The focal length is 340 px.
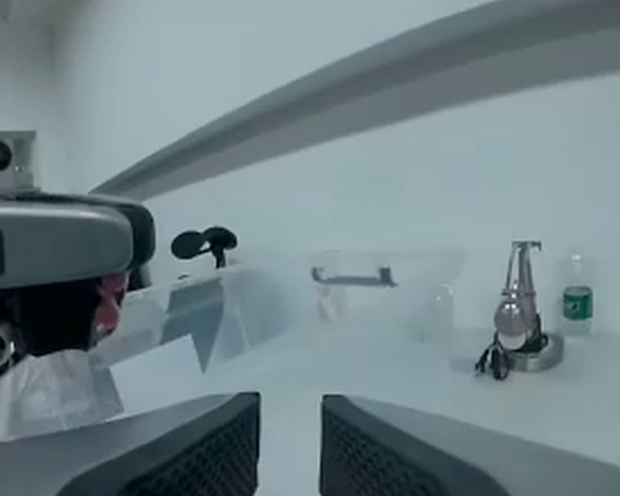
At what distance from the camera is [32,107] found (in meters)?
2.116

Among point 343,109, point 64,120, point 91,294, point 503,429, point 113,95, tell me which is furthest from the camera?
point 64,120

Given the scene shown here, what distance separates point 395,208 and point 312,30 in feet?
1.701

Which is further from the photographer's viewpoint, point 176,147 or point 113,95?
point 113,95

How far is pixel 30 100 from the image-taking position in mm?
2098

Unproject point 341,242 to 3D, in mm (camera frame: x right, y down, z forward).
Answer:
(97, -17, 1041)

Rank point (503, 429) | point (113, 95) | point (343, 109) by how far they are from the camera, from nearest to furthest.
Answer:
point (503, 429) < point (343, 109) < point (113, 95)

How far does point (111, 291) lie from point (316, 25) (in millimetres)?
870

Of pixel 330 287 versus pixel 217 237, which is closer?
pixel 330 287

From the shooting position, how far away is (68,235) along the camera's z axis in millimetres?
98

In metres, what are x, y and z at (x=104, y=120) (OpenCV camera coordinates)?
(-1.140, -0.710, 1.641)

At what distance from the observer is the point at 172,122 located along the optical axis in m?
1.229

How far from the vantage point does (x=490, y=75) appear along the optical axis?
69.3 centimetres

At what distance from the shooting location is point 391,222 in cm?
92.6

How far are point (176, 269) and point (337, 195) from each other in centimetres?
106.0

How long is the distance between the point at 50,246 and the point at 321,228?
991 millimetres

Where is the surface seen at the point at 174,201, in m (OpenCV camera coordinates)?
(-0.662, -0.226, 1.584)

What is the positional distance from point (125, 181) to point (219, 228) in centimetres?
112.3

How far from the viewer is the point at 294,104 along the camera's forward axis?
1.038m

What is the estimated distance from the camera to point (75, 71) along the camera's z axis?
6.146 ft

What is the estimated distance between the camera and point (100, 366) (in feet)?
1.551

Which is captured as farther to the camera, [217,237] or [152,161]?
[152,161]

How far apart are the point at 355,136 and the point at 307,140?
0.562 feet
